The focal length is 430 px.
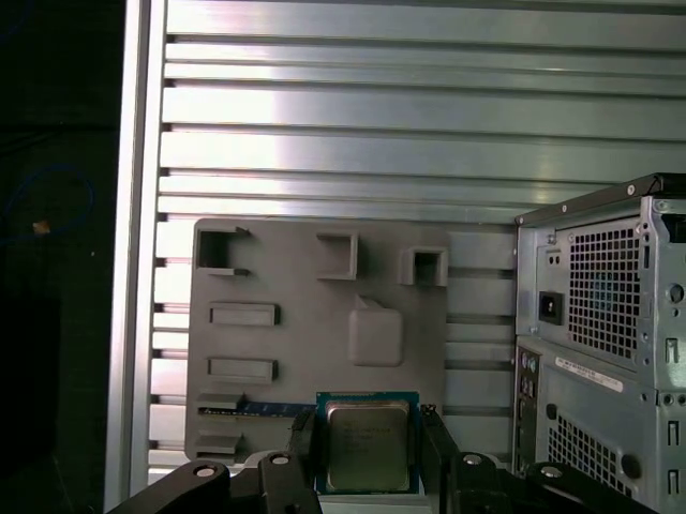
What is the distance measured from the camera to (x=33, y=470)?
1.207 metres

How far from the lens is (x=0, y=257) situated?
3.991 ft

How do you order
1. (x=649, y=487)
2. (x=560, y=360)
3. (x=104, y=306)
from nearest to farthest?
(x=649, y=487) → (x=560, y=360) → (x=104, y=306)

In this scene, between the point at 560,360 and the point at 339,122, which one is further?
the point at 339,122

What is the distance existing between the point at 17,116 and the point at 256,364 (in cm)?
134.7

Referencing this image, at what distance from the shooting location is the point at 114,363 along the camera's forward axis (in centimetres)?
36.8

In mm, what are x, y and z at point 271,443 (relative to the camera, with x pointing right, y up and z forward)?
(-61, -155, 358)

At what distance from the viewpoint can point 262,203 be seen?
371 mm

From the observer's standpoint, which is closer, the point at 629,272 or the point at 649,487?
the point at 649,487

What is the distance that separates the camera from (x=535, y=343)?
0.327 metres

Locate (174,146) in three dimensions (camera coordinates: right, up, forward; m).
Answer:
(-0.150, 0.103, 0.373)

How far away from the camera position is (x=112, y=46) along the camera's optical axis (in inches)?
48.32

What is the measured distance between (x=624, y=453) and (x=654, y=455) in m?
0.022

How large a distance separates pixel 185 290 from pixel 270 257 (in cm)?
8.1

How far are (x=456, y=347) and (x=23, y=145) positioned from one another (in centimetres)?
139.7

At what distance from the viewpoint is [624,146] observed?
36.9 cm

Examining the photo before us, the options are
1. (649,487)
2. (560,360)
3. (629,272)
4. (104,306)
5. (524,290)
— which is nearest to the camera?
(649,487)

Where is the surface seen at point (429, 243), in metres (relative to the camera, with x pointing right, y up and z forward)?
(0.073, 0.016, 0.363)

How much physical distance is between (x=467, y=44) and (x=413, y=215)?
0.527ft

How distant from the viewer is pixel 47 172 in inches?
48.30

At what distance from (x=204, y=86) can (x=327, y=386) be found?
0.285 meters

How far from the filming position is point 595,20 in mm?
371

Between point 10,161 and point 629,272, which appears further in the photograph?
point 10,161
